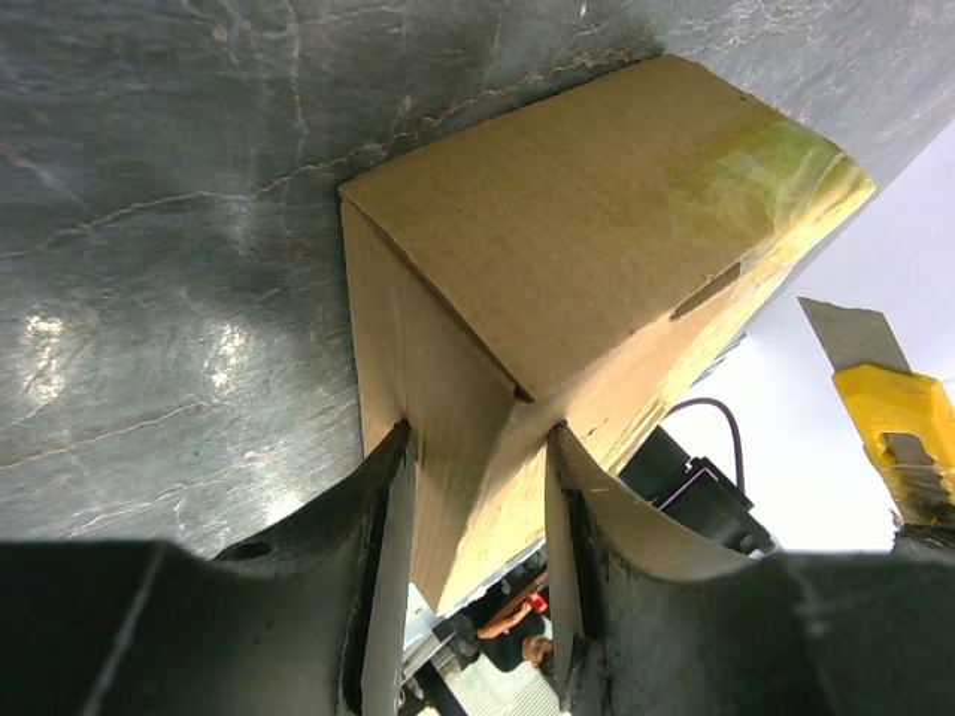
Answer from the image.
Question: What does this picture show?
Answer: A gripper's two dark jaws are at a brown cardboard box on a grey veined surface, with a yellow-handled cutter off to the right.

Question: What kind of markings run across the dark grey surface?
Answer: Thin, pale, irregular veins run across it, like those in marble.

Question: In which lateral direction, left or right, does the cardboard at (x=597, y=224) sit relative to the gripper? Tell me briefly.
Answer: Looks like right.

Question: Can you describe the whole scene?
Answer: A brown cardboard box with shiny tape at one end sits on a dark grey, veined surface, with the dark jaws of a gripper in front of it. To the right, a yellow utility knife lies near a white area, along with a black device and a cable. Part of a person can be seen in the background near the bottom.

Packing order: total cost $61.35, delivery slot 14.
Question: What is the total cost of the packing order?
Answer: The total cost is $61.35.

